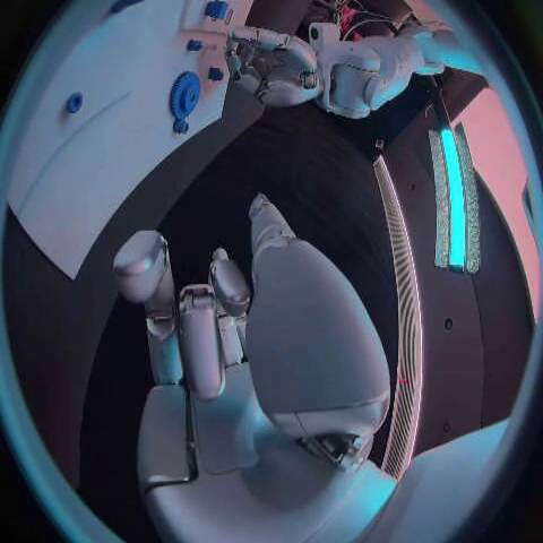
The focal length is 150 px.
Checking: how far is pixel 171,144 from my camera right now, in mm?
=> The camera is 194 mm from pixel 171,144.
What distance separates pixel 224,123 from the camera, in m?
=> About 0.333 m.
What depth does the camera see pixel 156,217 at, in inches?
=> Its depth is about 10.3 in.
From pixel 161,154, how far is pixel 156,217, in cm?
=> The distance is about 11.5 cm.
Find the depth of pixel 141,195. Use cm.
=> 18.9 cm or so.
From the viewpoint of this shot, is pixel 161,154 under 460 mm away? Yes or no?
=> yes
